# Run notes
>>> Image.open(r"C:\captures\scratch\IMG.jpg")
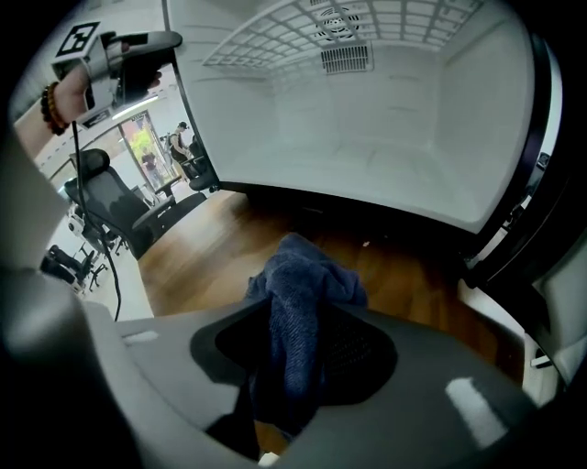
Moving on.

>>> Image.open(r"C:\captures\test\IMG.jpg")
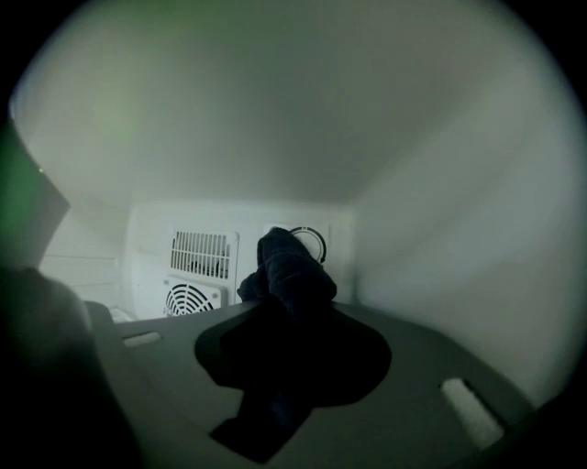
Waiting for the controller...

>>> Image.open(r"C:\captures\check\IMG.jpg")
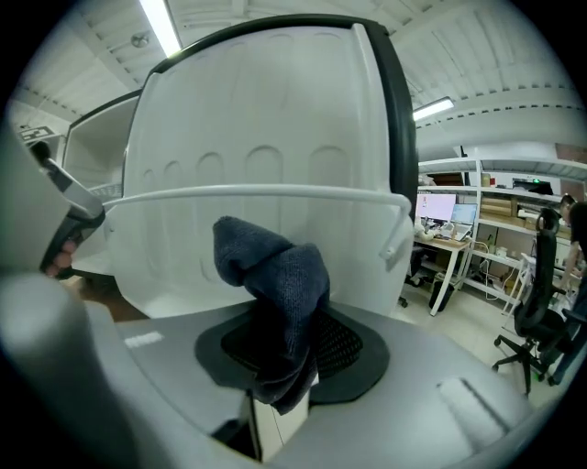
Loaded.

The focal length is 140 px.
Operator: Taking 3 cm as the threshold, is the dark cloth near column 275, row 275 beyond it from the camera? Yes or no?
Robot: Yes.
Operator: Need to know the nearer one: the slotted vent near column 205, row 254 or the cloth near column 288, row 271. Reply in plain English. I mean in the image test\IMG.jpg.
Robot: the cloth
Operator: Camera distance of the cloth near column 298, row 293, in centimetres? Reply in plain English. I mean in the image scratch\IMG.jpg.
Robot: Looks like 8.4 cm.
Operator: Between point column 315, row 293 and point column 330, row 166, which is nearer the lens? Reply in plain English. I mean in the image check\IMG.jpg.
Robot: Pretty sure it's point column 315, row 293.
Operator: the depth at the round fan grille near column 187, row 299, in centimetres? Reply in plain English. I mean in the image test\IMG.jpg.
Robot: Around 12.1 cm.
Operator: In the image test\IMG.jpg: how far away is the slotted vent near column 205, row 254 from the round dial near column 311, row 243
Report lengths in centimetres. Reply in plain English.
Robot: About 11.5 cm apart.
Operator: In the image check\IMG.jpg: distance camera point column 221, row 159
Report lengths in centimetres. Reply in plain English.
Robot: That's 12.3 cm.
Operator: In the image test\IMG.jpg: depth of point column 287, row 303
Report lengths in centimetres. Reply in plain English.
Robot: 8.3 cm or so.
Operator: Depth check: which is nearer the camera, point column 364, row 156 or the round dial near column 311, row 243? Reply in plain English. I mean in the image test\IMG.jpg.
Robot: Closer: point column 364, row 156
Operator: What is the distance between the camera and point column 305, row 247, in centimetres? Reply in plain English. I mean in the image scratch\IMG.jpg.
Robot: 11.6 cm or so.
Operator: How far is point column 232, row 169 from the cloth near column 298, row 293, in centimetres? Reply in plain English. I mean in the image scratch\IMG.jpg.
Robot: Close to 22.2 cm.
